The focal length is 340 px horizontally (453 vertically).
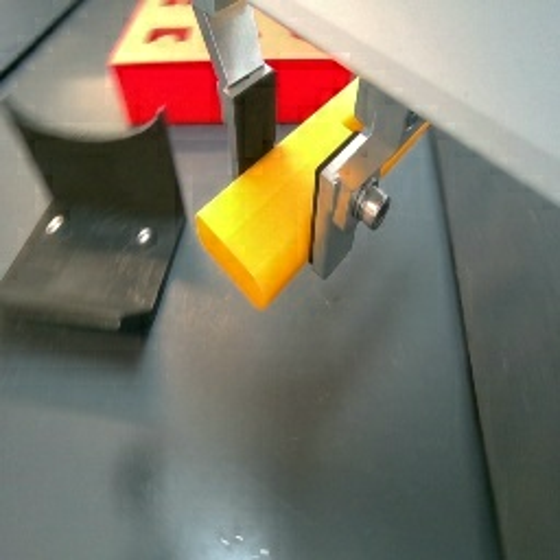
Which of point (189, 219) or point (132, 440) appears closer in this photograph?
point (132, 440)

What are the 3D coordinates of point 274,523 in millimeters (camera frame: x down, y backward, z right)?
(94, -173, 1)

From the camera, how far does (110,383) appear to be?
214mm

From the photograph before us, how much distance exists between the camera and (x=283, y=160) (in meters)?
0.157

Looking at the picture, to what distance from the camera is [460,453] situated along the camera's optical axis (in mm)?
187

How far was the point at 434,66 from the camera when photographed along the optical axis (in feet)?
0.205

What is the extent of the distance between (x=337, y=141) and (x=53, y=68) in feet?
1.393

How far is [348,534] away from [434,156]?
0.258m

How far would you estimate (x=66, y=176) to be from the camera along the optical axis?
26.7 centimetres

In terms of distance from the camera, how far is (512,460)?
167mm

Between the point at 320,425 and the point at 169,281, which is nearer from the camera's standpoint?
the point at 320,425

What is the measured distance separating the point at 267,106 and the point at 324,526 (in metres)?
0.155

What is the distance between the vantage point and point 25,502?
0.182 m

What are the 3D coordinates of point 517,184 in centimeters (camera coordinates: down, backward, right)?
(-4.8, -22.7, 16.4)

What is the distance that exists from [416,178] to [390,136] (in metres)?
0.210

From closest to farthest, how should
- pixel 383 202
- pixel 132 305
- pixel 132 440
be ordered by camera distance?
pixel 383 202, pixel 132 440, pixel 132 305

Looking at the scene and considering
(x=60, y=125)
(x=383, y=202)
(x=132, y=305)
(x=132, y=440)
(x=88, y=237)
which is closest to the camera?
(x=383, y=202)

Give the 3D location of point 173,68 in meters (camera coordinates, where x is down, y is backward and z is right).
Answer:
(-0.149, -0.318, -0.093)

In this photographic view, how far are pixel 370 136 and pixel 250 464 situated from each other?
14.1cm

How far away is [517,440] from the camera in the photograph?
0.555 feet

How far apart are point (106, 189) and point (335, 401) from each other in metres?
0.212

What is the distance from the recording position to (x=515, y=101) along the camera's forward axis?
55 mm

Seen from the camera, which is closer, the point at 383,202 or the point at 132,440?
the point at 383,202
